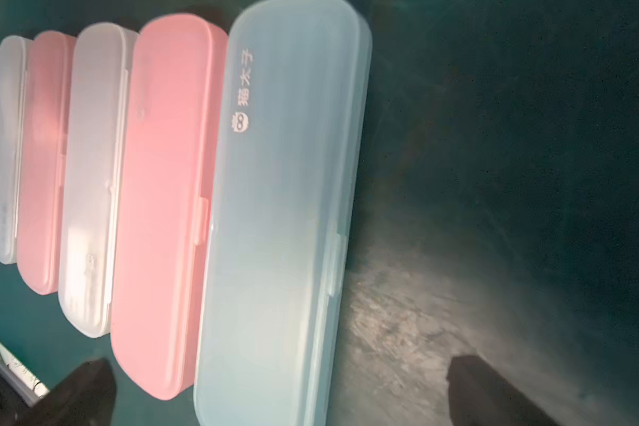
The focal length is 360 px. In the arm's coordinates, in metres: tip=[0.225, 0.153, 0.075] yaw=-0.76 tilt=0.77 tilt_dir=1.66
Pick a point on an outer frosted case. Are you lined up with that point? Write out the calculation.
Outer frosted case: pixel (298, 53)
Spot straight below the gripper: (386, 307)
Offset right in the image ≈ -0.033 m
Offset up in the image ≈ 0.103 m
Image right, in the arm's axes = (cos(yaw), sin(yaw)) = (cos(-0.76), sin(-0.76)) = (0.725, -0.689)
Image up, in the arm's axes = (-sin(yaw), cos(yaw)) = (0.689, 0.725)
Move = offset right × image right + offset up × image up = -0.033 × (0.725, -0.689) + 0.103 × (0.689, 0.725) = (0.047, 0.097) m
Goal = tip + move = (0.225, 0.153) + (0.047, 0.097) = (0.272, 0.250) m
Distance to move = √(0.047² + 0.097²) = 0.108 m
Lined up (within 0.02 m)? 0.108 ≥ 0.02, so no
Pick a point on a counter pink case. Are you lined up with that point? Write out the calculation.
Counter pink case: pixel (174, 97)
Spot straight below the gripper: (386, 307)
Offset right in the image ≈ -0.116 m
Offset up in the image ≈ 0.095 m
Image right, in the arm's axes = (cos(yaw), sin(yaw)) = (cos(-0.76), sin(-0.76)) = (0.725, -0.689)
Image up, in the arm's axes = (-sin(yaw), cos(yaw)) = (0.689, 0.725)
Move = offset right × image right + offset up × image up = -0.116 × (0.725, -0.689) + 0.095 × (0.689, 0.725) = (-0.019, 0.149) m
Goal = tip + move = (0.225, 0.153) + (-0.019, 0.149) = (0.206, 0.302) m
Distance to move = √((-0.019)² + 0.149²) = 0.150 m
Lined up (within 0.02 m)? 0.150 ≥ 0.02, so no
